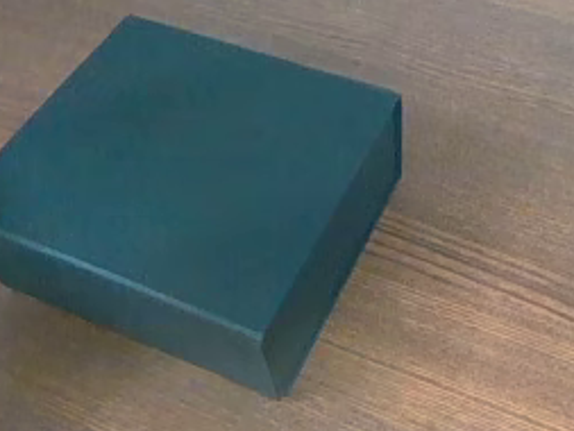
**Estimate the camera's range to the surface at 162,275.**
Approximately 40 centimeters

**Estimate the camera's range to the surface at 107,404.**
Approximately 45 centimeters

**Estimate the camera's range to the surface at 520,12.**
Approximately 60 centimeters

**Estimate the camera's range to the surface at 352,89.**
Approximately 46 centimeters

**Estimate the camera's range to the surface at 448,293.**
Approximately 46 centimeters

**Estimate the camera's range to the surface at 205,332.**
Approximately 40 centimeters

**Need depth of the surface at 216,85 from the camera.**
Approximately 47 centimeters

